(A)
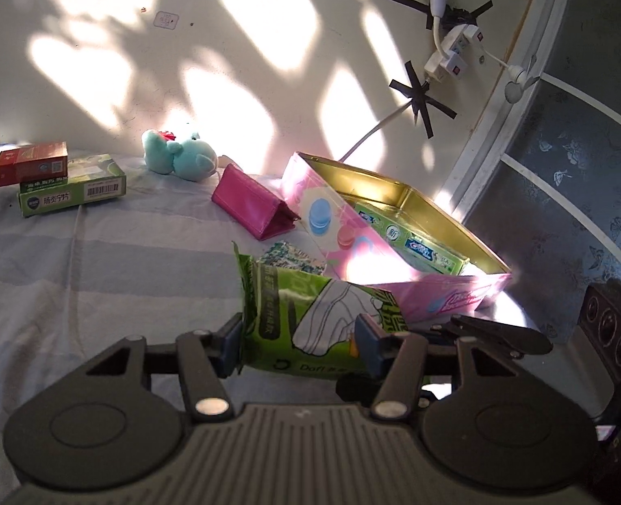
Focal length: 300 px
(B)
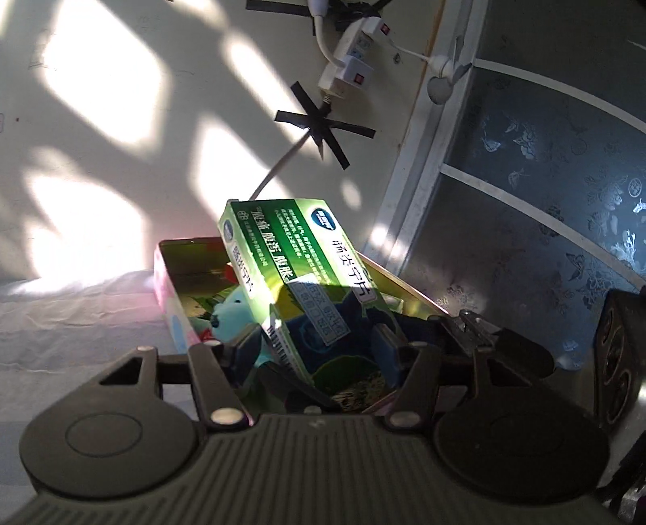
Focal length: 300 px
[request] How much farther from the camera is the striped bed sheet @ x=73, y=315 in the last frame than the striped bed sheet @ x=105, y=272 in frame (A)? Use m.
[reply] 0.06 m
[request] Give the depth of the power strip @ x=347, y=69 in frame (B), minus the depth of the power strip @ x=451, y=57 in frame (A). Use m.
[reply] -0.06 m
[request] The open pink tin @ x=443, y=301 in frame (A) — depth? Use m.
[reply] about 0.32 m
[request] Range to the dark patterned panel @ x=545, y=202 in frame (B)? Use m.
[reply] about 0.45 m
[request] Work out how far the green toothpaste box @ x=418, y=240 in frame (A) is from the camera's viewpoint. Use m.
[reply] about 0.42 m
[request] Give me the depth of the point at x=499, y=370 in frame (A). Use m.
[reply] about 0.07 m
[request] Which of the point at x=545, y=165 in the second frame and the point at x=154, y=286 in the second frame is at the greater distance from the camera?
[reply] the point at x=545, y=165 in the second frame
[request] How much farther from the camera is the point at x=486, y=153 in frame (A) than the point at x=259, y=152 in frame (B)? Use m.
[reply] 0.25 m
